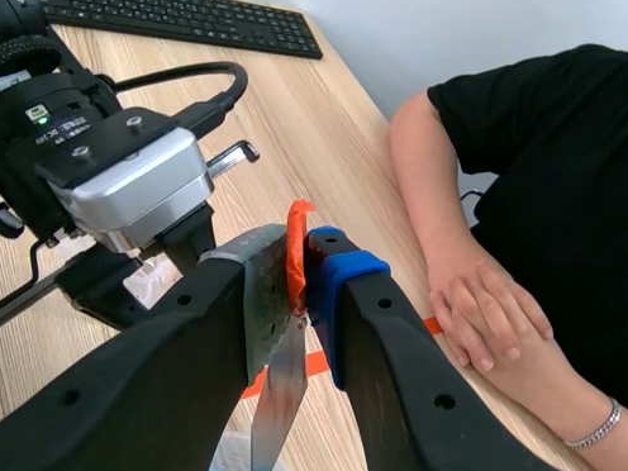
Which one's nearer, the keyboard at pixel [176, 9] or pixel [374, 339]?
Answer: Pixel [374, 339]
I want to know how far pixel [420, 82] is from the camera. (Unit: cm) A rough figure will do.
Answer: 90 centimetres
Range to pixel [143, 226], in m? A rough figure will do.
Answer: 0.16 metres
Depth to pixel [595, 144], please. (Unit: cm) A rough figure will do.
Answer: 55 centimetres
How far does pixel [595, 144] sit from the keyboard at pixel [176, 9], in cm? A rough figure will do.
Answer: 60 centimetres
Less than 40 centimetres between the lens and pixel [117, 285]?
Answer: Yes
